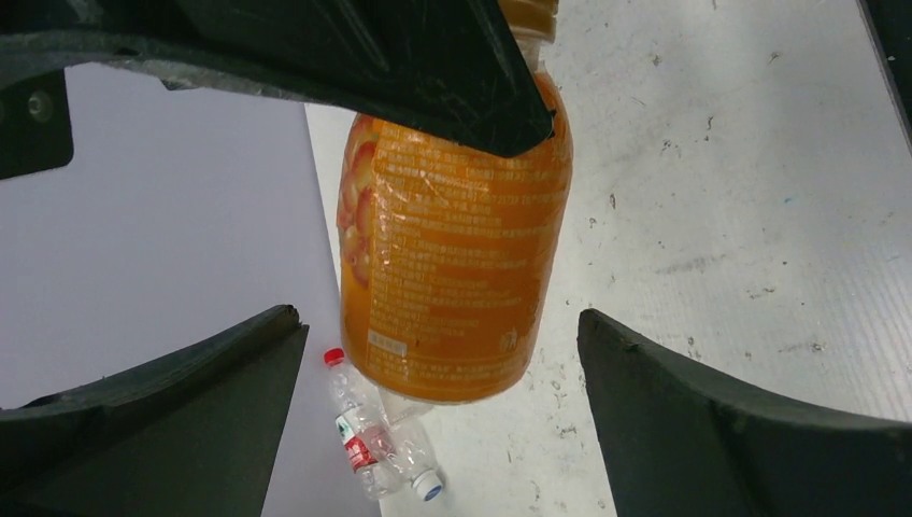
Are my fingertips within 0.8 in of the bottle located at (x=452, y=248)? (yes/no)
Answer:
No
